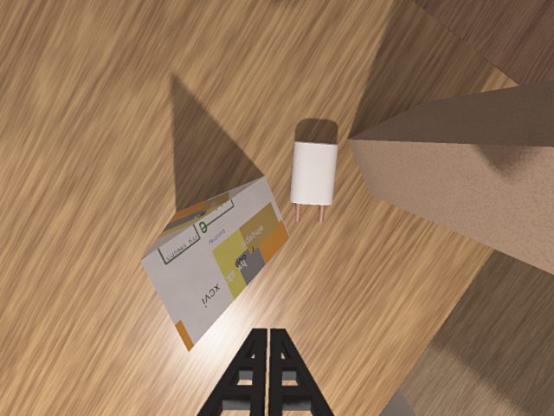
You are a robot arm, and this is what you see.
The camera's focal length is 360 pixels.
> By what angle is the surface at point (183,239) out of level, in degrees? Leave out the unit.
56
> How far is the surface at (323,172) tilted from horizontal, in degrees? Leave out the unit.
1
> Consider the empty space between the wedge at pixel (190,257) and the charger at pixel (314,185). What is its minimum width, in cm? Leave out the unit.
1.2
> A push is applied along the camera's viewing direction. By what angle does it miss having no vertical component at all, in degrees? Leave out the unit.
77
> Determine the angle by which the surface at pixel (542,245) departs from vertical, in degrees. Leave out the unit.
0
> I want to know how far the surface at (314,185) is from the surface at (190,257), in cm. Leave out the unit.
11.2
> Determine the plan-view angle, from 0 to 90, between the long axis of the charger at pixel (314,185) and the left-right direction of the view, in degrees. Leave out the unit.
86
